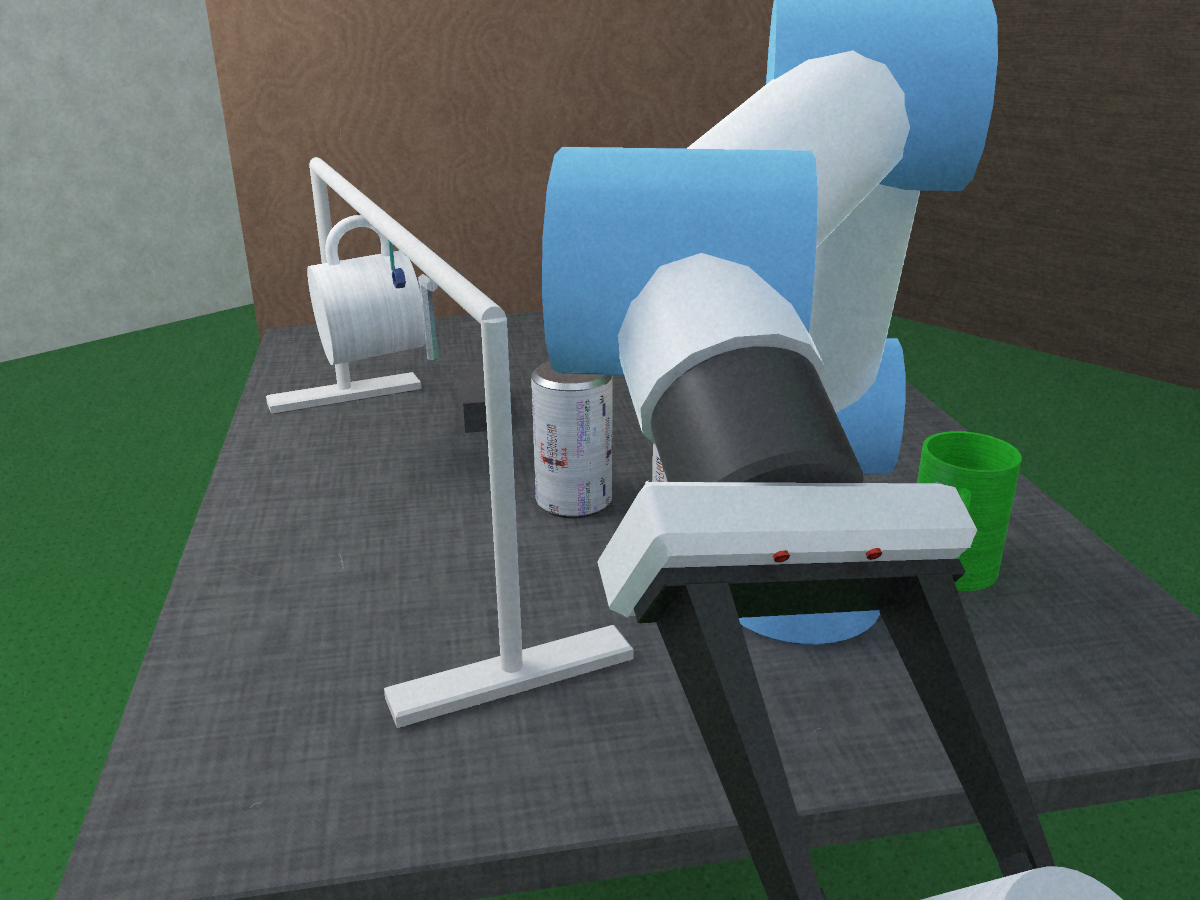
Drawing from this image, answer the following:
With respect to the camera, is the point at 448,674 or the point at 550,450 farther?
the point at 550,450

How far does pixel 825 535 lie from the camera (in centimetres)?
30.4

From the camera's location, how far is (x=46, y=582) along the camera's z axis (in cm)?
191.1

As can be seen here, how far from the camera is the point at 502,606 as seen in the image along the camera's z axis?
0.61m

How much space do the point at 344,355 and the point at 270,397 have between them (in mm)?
249

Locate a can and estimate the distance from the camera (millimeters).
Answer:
(572, 441), 803 millimeters

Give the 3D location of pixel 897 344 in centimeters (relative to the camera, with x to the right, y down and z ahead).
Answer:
(19.0, -6.8, 63.8)

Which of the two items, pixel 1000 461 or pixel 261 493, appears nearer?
pixel 1000 461

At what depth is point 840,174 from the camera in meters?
0.42

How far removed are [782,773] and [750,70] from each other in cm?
115.6

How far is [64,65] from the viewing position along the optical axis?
286.8cm

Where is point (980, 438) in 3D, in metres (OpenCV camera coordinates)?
(0.287, -0.009, 0.752)

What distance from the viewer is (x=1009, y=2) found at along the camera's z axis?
279.0cm

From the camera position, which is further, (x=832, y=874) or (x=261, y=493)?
(x=832, y=874)

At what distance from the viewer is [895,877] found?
1283mm

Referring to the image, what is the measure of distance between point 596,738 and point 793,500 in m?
0.34

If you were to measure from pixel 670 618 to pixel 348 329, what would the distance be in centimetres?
59.1

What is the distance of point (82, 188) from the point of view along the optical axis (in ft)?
9.85
